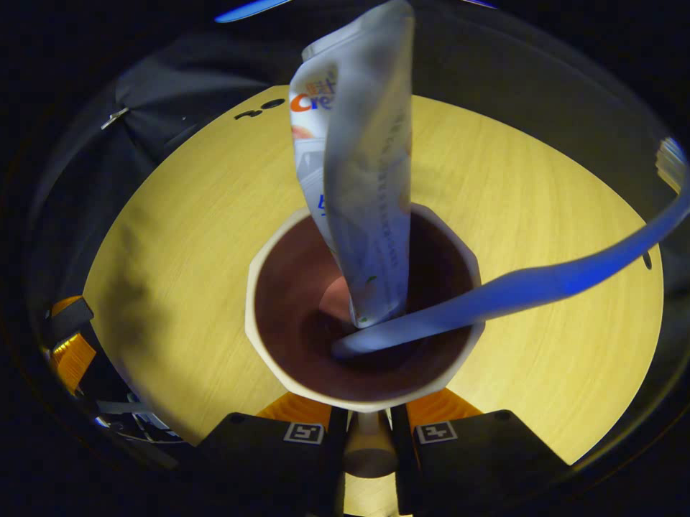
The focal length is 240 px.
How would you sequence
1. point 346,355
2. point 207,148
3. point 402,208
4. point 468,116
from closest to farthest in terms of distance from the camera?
1. point 402,208
2. point 346,355
3. point 468,116
4. point 207,148

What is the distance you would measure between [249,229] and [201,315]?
0.380 feet

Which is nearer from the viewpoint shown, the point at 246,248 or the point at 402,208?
the point at 402,208

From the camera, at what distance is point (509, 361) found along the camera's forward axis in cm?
14.3

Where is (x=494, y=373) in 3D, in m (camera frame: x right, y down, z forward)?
(0.124, 0.111, 0.142)

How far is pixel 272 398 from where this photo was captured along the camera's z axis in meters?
0.160

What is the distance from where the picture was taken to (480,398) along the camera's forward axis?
13.4 centimetres

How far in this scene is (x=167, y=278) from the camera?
0.225 metres

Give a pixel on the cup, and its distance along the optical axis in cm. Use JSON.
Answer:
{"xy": [365, 391], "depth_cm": 6.3}

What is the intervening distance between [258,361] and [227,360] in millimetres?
36

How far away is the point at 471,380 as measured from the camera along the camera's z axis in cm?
14.5

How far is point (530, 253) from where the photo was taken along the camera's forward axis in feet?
0.595

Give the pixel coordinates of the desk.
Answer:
(552, 373)

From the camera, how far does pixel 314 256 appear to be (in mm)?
107

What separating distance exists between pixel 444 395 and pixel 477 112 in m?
0.488

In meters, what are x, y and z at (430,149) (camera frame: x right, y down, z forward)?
(0.107, -0.161, 0.253)

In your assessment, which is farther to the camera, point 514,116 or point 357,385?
point 514,116

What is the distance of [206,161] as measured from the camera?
0.307 m
